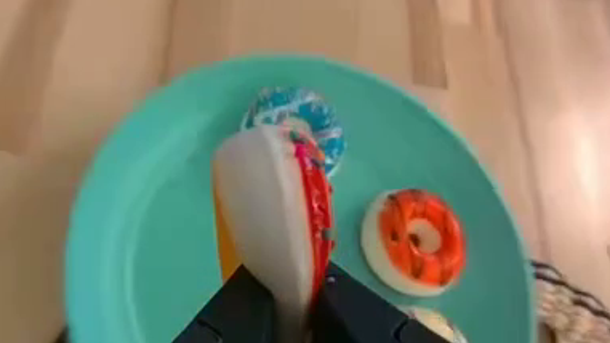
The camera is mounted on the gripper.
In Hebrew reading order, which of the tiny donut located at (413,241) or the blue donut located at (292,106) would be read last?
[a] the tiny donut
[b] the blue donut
[b]
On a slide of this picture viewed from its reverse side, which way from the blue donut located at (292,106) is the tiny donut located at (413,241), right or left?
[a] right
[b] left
[b]
